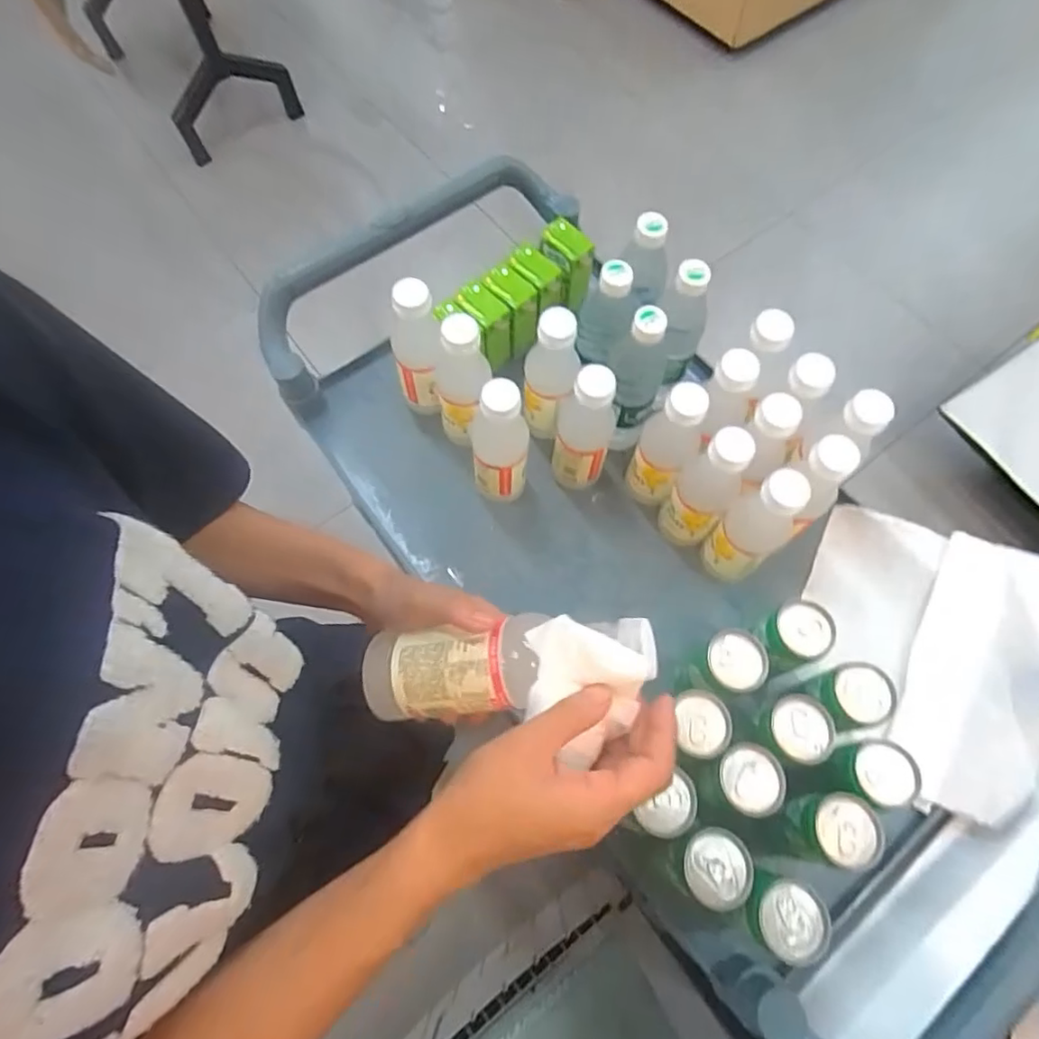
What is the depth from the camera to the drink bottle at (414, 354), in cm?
72.1
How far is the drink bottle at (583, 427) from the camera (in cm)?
68.5
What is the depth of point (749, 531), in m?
0.602
